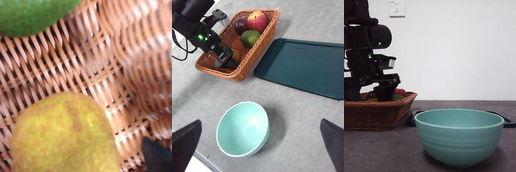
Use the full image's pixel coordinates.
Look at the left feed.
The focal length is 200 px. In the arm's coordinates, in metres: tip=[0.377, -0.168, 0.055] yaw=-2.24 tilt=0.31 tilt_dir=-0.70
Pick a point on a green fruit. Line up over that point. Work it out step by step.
Green fruit: pixel (13, 6)
Going straight down, the gripper lands at: (69, 142)
Gap right in the image ≈ -0.025 m
Gap up in the image ≈ 0.070 m
Image right, in the arm's axes = (cos(yaw), sin(yaw)) = (cos(-2.24), sin(-2.24)) = (-0.620, -0.784)
Image up, in the arm's axes = (-sin(yaw), cos(yaw)) = (0.784, -0.620)
Move = gap right * image right + gap up * image up = -0.025 * (-0.620, -0.784) + 0.070 * (0.784, -0.620) = (0.070, -0.024) m
Target = tip + move = (0.377, -0.168) + (0.070, -0.024) = (0.447, -0.192) m
Distance to move = sqrt(0.070^2 + (-0.024)^2) = 0.074 m
Lined up to begin with (within 0.02 m)? 0.074 >= 0.02, so no
